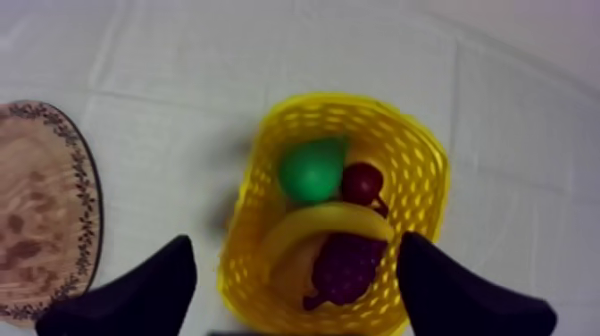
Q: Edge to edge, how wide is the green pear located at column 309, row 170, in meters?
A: 0.062 m
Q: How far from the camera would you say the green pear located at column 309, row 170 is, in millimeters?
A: 327 mm
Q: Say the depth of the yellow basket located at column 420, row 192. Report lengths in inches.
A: 13.3 in
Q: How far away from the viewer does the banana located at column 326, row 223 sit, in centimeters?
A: 33.1 cm
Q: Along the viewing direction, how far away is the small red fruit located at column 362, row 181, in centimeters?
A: 34.0 cm
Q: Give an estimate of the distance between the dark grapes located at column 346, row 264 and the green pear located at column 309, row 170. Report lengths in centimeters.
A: 9.8 cm
